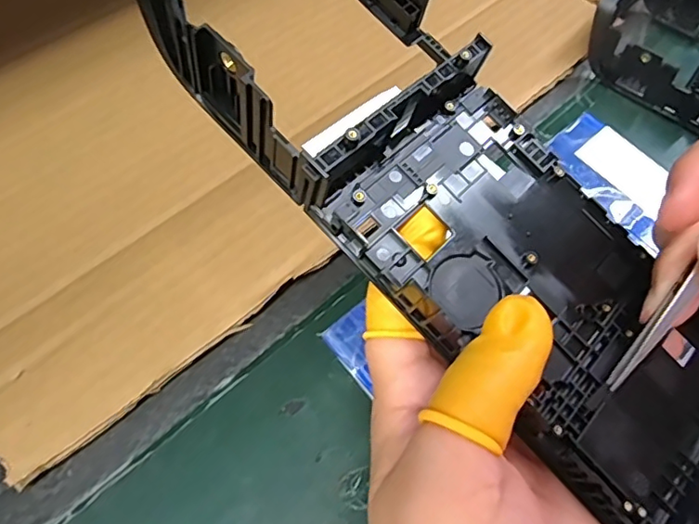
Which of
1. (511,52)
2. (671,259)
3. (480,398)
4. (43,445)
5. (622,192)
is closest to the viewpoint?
(480,398)

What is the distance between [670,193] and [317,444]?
0.551 feet

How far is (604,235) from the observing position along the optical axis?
17.6 centimetres

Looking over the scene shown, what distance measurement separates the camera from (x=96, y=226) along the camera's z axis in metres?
0.286

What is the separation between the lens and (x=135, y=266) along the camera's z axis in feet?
0.901

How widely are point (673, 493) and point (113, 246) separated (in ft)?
0.809

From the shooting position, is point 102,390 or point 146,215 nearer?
point 102,390

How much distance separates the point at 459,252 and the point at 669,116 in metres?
0.213

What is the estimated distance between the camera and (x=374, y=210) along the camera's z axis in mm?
166

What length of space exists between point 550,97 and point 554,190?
0.510 ft

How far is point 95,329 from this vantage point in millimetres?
260

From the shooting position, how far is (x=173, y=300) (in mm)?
264

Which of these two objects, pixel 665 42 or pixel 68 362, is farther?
pixel 665 42

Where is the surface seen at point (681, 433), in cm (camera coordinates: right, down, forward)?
(10.0, 5.1, 16.3)

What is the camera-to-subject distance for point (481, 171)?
17.5 cm

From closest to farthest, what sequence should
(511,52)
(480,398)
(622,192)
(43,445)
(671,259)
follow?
(480,398)
(671,259)
(43,445)
(622,192)
(511,52)

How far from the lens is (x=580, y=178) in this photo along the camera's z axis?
0.899ft

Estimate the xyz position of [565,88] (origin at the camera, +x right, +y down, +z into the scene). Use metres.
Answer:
(0.128, -0.103, 0.310)

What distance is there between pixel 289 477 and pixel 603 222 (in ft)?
0.511

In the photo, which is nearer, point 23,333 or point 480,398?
point 480,398

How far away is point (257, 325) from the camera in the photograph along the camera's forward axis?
0.862 feet

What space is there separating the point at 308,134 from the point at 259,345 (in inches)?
4.35

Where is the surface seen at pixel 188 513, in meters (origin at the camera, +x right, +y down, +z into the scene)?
(-0.058, 0.093, 0.234)
